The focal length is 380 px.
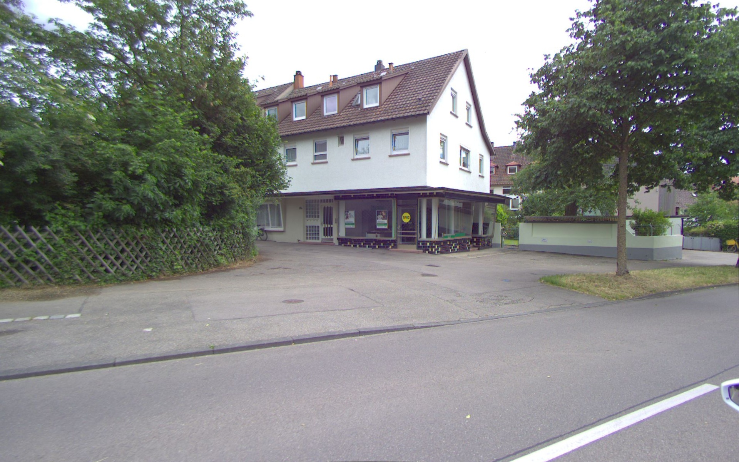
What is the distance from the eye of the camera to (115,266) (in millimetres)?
8837

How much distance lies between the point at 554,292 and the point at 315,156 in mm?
15577

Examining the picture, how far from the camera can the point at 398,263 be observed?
13271mm

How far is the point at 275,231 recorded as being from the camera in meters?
22.7

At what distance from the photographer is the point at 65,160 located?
8.12m

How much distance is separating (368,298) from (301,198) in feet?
49.3

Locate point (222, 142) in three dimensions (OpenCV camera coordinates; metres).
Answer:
(-4.95, -2.90, 12.52)

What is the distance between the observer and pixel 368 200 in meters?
23.3

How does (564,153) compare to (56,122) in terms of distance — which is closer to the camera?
(56,122)

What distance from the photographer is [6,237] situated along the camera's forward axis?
7.26 metres

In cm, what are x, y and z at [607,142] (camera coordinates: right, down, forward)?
(698, -262, 1125)

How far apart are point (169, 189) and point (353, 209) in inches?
512

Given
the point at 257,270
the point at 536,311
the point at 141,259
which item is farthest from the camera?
the point at 257,270

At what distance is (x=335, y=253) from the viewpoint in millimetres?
15819

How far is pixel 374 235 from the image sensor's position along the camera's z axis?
18982 mm

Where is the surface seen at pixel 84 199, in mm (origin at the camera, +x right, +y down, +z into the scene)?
(-6591, -749, 8688)

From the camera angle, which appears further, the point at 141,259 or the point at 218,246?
the point at 218,246

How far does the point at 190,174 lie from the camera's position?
31.0 ft

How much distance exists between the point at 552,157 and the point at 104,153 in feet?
37.1

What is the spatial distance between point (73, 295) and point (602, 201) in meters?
22.0

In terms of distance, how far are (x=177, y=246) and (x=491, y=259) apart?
10.9 meters

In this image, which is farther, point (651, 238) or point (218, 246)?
point (651, 238)

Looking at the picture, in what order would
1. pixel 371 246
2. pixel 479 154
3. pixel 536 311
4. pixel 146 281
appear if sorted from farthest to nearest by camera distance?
pixel 479 154 → pixel 371 246 → pixel 146 281 → pixel 536 311
